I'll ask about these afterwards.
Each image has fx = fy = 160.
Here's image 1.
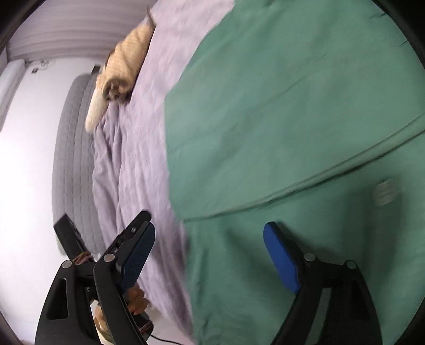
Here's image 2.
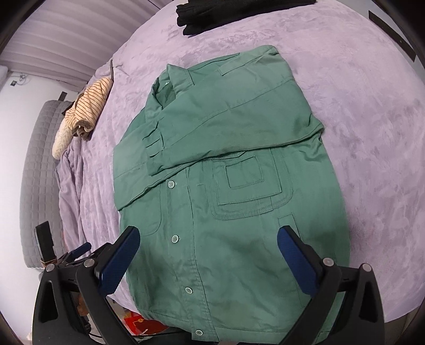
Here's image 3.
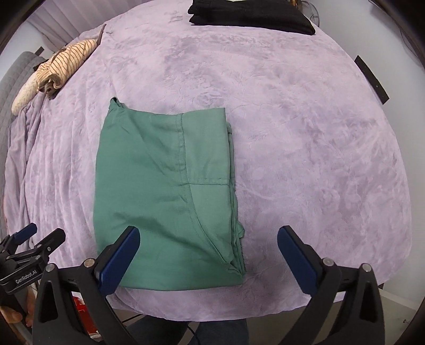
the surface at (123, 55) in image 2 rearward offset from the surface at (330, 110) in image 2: 0.561 m
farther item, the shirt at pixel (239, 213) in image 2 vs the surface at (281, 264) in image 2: the shirt at pixel (239, 213) in image 2
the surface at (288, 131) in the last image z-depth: 0.255 m
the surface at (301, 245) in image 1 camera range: 0.100 m
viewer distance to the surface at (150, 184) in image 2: 0.355 m
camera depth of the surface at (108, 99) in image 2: 0.663 m
